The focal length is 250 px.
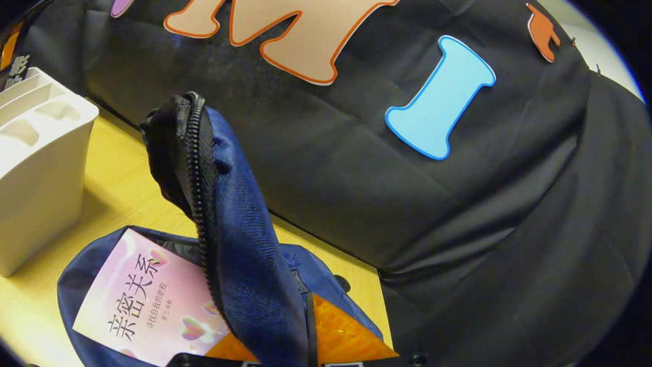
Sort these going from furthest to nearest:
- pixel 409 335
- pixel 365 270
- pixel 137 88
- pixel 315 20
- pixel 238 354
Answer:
pixel 409 335
pixel 365 270
pixel 137 88
pixel 315 20
pixel 238 354

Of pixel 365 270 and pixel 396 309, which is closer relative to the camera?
pixel 365 270

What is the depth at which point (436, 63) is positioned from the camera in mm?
400

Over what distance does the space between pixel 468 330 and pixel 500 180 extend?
0.556m

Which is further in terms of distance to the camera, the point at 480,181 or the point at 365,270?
the point at 365,270

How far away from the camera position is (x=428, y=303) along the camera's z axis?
0.711 m

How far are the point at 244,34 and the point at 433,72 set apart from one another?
37.7cm

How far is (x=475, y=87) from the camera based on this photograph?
422mm

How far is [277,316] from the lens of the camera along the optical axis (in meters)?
0.068

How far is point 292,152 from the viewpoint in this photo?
1.554 ft

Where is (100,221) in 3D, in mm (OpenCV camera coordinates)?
(-357, 64, 248)

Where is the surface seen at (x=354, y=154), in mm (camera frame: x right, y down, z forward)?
(59, -67, 477)

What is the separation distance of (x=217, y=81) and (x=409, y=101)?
37.9cm

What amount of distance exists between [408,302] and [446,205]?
0.428 m

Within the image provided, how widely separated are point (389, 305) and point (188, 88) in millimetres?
903

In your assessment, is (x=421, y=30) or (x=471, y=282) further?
(x=471, y=282)

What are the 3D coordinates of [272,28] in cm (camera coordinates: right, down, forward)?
(-8.7, -32.1, 34.0)

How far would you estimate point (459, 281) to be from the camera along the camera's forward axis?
2.195ft

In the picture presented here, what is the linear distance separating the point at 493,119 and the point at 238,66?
1.890 feet

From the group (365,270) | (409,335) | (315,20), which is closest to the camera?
(315,20)

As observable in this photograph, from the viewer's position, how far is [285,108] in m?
0.432

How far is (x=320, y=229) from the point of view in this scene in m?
0.570

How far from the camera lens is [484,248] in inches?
24.04
